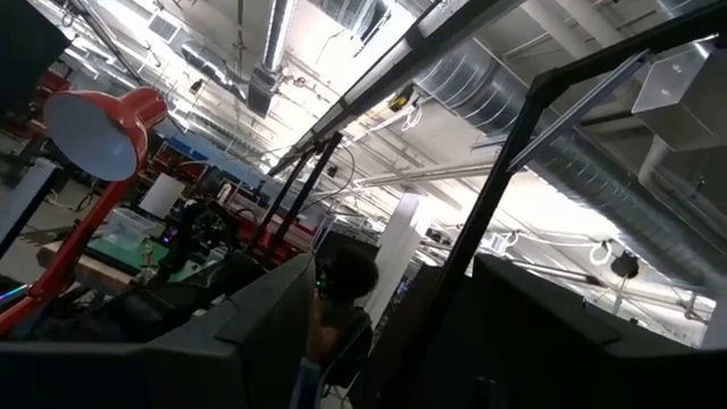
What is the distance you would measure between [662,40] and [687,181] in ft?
7.552

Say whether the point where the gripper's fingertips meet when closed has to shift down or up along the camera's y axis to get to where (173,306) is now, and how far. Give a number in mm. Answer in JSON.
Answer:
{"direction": "down", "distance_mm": 105}

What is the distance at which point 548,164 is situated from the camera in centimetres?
277.5

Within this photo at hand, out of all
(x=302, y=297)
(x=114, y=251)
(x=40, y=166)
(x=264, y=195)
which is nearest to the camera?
(x=302, y=297)

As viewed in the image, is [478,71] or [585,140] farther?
[585,140]

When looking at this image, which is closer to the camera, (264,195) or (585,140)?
(585,140)

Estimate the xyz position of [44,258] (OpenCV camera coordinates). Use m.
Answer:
(-1.191, 0.187, 1.348)

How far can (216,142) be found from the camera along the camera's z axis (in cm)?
569.8

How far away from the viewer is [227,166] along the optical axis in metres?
5.454

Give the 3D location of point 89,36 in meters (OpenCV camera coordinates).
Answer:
(-3.935, -2.429, 5.167)

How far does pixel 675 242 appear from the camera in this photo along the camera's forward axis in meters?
3.092

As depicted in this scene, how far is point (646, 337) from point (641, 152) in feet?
11.381

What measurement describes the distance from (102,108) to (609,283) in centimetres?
534.9

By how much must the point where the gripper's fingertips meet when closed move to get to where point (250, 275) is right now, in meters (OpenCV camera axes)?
(-0.210, 0.098, 0.526)

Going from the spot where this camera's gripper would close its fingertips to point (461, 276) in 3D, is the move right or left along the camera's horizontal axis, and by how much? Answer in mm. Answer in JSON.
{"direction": "right", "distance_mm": 178}

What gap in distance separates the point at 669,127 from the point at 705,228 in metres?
1.237

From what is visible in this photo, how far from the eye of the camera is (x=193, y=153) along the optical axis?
543.7 centimetres

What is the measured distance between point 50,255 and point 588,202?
3.431 m

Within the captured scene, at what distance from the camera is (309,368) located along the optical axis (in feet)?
6.450

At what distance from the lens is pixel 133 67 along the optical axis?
209.03 inches

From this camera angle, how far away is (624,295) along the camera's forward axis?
4.419 m

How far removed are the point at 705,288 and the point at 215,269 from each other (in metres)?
4.373

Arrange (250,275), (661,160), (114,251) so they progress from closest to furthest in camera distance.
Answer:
(250,275) < (114,251) < (661,160)

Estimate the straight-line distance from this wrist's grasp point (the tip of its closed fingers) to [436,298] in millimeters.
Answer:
632

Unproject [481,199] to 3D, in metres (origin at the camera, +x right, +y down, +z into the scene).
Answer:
(0.233, -0.017, 0.746)

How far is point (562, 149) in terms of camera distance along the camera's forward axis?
106.15 inches

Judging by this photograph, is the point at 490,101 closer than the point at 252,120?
Yes
